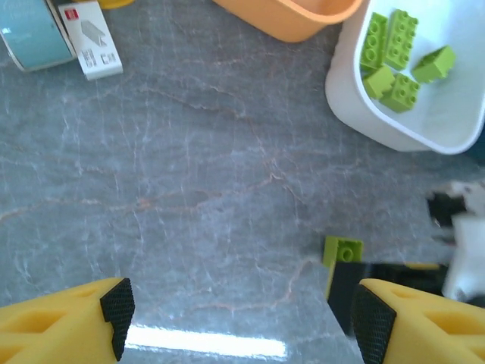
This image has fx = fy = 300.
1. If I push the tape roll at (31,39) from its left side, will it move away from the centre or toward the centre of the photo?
Toward the centre.
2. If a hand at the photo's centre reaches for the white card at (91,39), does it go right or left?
Left.
